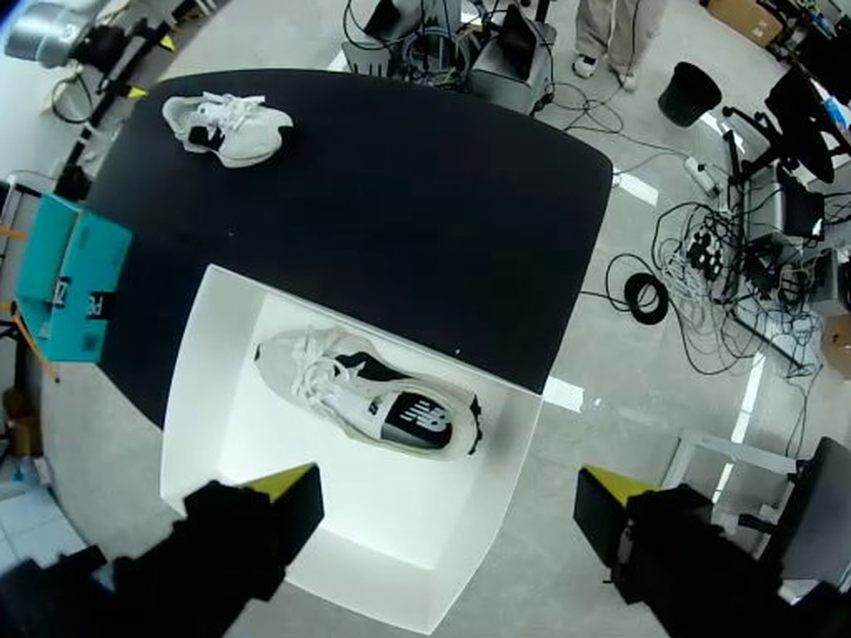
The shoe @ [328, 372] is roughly 89 millimetres across.
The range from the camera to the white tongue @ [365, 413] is 347 millimetres.
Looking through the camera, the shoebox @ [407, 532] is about 442 millimetres away.
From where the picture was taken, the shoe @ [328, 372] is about 373 millimetres away.
